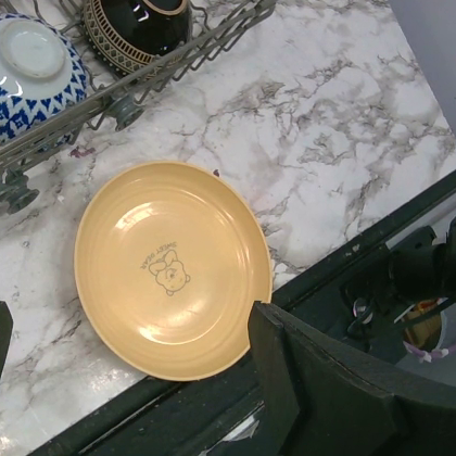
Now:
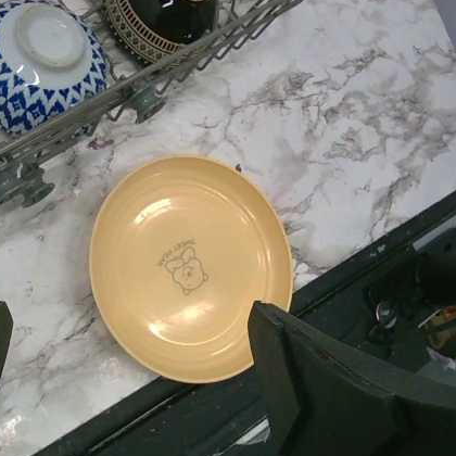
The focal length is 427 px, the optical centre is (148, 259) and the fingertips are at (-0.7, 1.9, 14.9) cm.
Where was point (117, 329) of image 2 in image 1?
[104, 330]
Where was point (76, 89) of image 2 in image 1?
[57, 99]
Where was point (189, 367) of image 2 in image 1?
[175, 366]
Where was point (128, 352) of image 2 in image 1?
[115, 353]
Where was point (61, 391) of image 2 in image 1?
[49, 393]
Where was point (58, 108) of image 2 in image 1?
[40, 117]
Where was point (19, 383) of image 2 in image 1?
[8, 387]
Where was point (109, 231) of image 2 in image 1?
[92, 236]
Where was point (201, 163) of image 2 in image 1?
[180, 168]
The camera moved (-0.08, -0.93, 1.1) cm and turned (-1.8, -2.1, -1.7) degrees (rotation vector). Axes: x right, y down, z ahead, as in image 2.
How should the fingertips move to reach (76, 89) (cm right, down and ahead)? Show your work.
Same point in image 1: (57, 99)
Lens distortion: small
Without the rotation = (57, 99) rotated by (1.8, 2.1, 1.7) degrees = (77, 82)
Shift in y = 82 − 89 = -7 px, too small to triangulate
Depth ≈ 32.2 cm
Right of the camera = (x − centre x) × depth / focal length = (76 − 148) × 32.2 / 427 = -5.4 cm
Down from the camera = (y − centre y) × depth / focal length = (89 − 259) × 32.2 / 427 = -12.8 cm
From the fingertips = (right, down, depth) − fingertips = (-5.4, -12.8, 32.2) − (-0.7, 1.9, 14.9) = (-4.7, -14.7, 17.3) cm
Between the fingers? no
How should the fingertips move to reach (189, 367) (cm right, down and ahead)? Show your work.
Same point in image 1: (175, 366)
Lens distortion: small
Without the rotation = (175, 366) rotated by (1.8, 2.1, 1.7) degrees = (188, 353)
Shift in y = 353 − 367 = -14 px
Pixels from centre = 353 − 259 = 94 px
Depth = (focal length × move down − pixels from centre × move ahead) / shift = (427 × (-0.93) − 94 × 1.1) / (-14) = (-397.11 − 103.4) / (-14) = -500.51 / (-14) = 35.8 cm
Right of the camera = (x − centre x) × depth / focal length = (189 − 148) × 35.8 / 427 = 3.4 cm
Down from the camera = (y − centre y) × depth / focal length = (367 − 259) × 35.8 / 427 = 9.1 cm
From the fingertips = (right, down, depth) − fingertips = (3.4, 9.1, 35.8) − (-0.7, 1.9, 14.9) = (4.1, 7.2, 20.9) cm
Between the fingers? no
